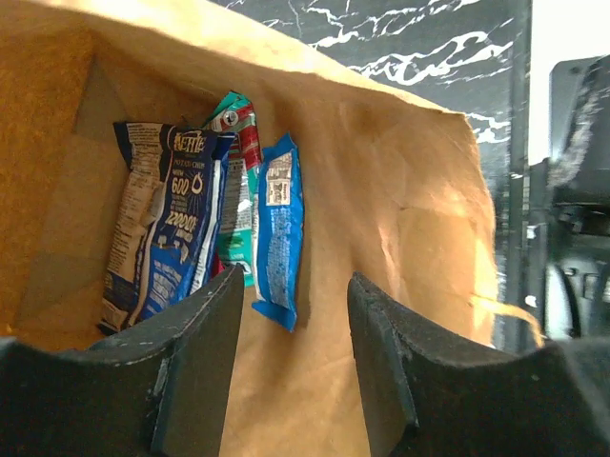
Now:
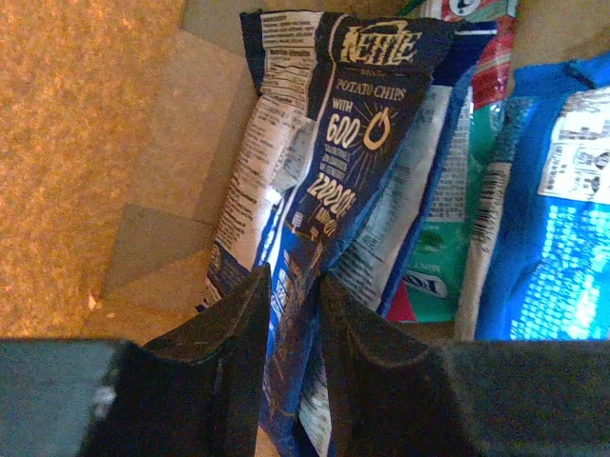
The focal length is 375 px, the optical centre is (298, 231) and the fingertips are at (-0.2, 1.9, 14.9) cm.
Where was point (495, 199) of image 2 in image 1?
[255, 211]
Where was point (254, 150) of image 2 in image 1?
[129, 205]
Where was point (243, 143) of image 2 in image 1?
[121, 201]
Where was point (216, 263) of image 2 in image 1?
[110, 285]
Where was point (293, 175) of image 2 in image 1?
[153, 215]
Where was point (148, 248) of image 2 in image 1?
[53, 283]
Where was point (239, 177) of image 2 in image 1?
[121, 223]
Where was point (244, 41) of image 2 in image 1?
[117, 139]
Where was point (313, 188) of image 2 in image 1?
[168, 220]
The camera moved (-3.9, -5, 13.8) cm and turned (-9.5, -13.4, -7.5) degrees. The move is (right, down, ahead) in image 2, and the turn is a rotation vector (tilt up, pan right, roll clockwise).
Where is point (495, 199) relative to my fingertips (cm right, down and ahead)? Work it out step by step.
Match in image 1: (255, 211)
Lens distortion: small
Corrected for the turn = (255, 211) rotated by (9.5, 13.4, 7.5) degrees = (350, 148)
Parallax in x = 350 - 495 = -145 px
Pixels from centre = 350 - 298 = 52 px
Depth = (focal length · move right - pixels from centre · move ahead) / parallax = (375 · (-3.9) - 52 · 13.8) / (-145) = (-1462.5 - 717.6) / (-145) = -2180.1 / (-145) = 15.0 cm
Right of the camera = (x - centre x) · depth / focal length = (495 - 298) · 15.0 / 375 = 7.9 cm
Down from the camera = (y - centre y) · depth / focal length = (199 - 231) · 15.0 / 375 = -1.3 cm
From the fingertips = (right, down, depth) - fingertips = (7.9, -1.3, 15.0) - (-0.2, 1.9, 14.9) = (8.1, -3.2, 0.1) cm
Between the fingers? no
